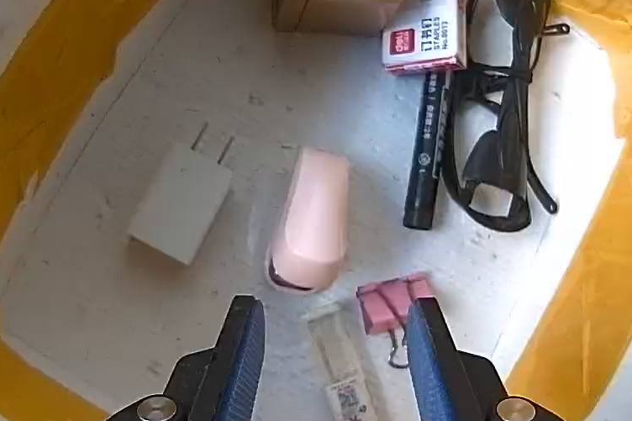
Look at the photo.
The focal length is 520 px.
1. Which side of the pink binder clip, right or left in the camera view, faces away from the white charger?
right
2. If a cloth were dragged sideways across the view toward the right, which would be the final one it met, the white charger or the pink stapler?
the pink stapler
3. Zoomed in at the bottom of this image and scrolling up, which of the pink binder clip or the white charger comes into view first?
the pink binder clip
